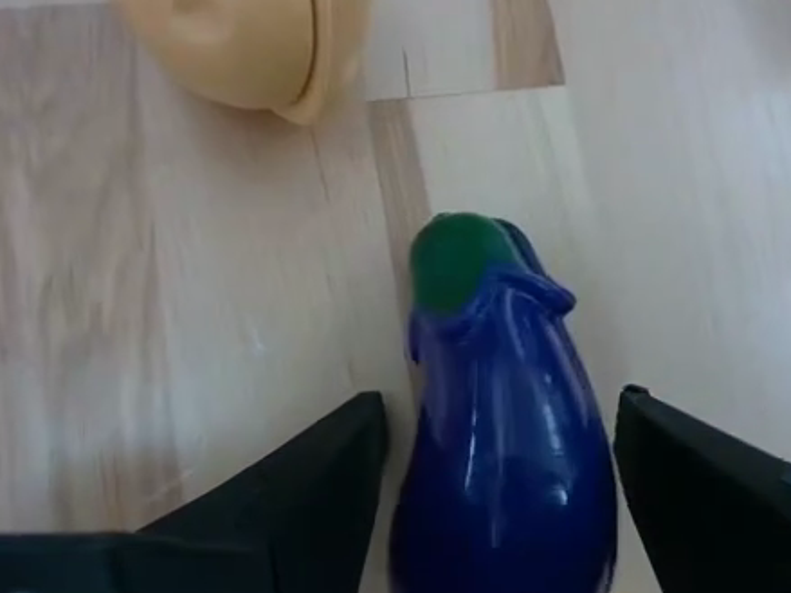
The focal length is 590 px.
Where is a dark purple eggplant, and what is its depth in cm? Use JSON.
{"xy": [496, 473], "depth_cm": 8.4}
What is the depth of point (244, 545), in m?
0.055
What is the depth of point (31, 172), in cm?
10.5
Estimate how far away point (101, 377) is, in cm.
10.2
